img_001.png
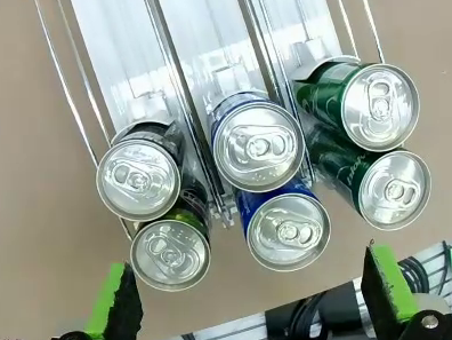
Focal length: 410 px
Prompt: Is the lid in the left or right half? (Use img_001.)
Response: right

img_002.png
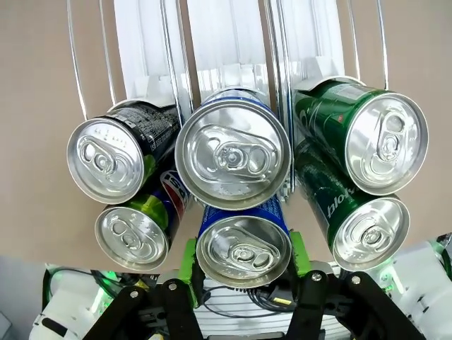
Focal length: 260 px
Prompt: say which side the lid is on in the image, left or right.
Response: left

